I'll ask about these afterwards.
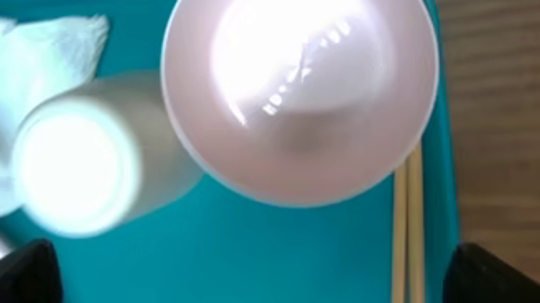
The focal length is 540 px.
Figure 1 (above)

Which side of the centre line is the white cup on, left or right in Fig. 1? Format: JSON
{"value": "left"}
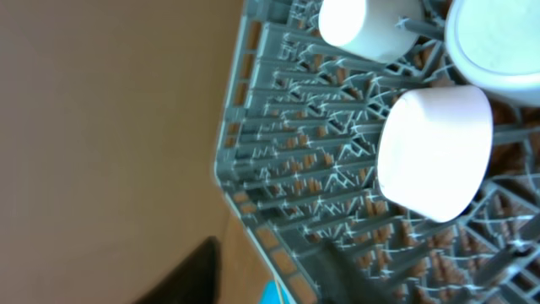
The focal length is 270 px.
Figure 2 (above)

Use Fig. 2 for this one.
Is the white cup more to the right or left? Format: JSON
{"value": "right"}
